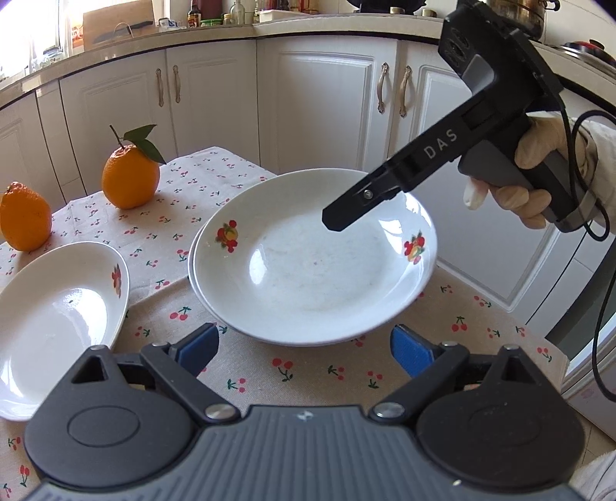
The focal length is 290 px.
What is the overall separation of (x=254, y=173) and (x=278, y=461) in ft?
1.290

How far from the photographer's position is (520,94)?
113 millimetres

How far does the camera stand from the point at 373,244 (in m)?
0.206

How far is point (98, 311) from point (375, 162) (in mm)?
785

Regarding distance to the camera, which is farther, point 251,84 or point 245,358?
point 251,84

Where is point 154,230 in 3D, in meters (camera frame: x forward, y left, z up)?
(0.287, 0.166, 0.032)

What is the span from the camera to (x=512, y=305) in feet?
2.130

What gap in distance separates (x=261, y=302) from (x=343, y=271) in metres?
0.058

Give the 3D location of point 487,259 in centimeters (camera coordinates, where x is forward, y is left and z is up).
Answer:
(66.8, -49.8, -0.2)

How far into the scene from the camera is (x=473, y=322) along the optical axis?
0.201 metres

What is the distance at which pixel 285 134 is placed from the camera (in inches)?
41.27

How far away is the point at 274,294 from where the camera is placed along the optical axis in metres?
0.179

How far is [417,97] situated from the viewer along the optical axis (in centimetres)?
60.2

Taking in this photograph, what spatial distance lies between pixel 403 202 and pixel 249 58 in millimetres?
1066

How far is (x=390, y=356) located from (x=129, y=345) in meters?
0.187

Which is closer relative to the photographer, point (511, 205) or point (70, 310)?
point (511, 205)

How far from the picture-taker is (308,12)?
1038mm

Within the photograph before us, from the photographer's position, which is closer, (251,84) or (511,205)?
(511,205)

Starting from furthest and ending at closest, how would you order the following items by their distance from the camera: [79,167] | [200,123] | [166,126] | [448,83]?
[200,123]
[166,126]
[79,167]
[448,83]

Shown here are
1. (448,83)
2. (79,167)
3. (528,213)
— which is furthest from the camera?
(79,167)

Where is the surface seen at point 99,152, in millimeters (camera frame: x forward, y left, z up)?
(734, 689, 360)

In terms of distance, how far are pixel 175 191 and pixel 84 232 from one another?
0.138 m

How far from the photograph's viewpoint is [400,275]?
0.561 feet
